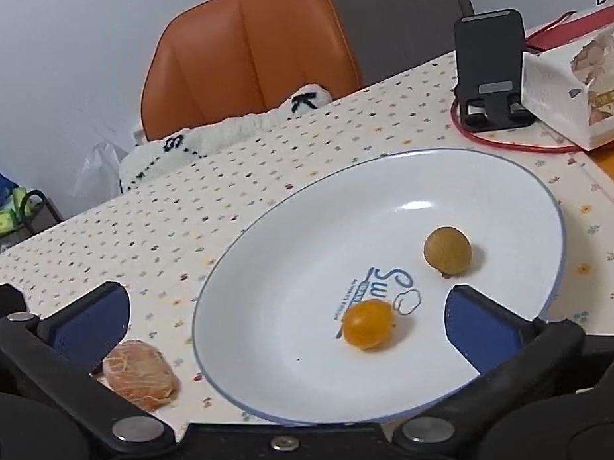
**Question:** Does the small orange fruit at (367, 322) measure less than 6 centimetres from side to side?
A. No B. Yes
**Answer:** B

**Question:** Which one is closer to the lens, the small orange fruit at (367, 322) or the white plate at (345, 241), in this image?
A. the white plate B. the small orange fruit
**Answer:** B

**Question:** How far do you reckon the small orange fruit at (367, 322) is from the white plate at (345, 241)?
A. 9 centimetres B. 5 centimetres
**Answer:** A

